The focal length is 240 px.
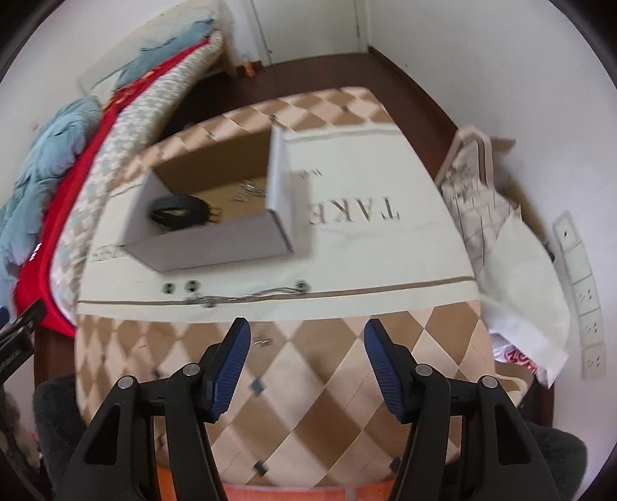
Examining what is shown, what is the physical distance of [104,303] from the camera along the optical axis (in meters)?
0.252

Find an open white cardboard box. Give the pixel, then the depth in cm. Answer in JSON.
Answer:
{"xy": [207, 246], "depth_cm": 20.6}

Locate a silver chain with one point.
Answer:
(246,295)

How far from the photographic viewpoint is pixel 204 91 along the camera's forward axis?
59.33 inches

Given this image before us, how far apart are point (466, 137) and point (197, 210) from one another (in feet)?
1.979

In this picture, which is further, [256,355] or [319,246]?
[319,246]

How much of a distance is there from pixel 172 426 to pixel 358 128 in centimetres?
36.5

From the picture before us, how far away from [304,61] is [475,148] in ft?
5.884

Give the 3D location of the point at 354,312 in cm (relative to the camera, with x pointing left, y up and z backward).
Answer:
(-4.1, -4.4, -20.1)

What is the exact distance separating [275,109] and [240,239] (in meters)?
0.296

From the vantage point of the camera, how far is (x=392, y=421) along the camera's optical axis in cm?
15.6

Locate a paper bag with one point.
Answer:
[512, 261]

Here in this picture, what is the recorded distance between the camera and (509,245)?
1.382ft

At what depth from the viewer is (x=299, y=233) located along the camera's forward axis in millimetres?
241

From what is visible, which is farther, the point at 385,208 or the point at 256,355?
the point at 385,208

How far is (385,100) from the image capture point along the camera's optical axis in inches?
41.14

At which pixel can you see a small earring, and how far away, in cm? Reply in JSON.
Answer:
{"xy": [263, 340], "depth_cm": 20.4}

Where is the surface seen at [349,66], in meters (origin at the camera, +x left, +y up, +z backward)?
(-0.320, 1.462, -1.310)

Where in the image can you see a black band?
[179, 212]

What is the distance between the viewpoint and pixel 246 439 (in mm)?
166

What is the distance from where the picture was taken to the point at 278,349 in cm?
19.8

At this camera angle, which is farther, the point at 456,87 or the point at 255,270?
the point at 456,87
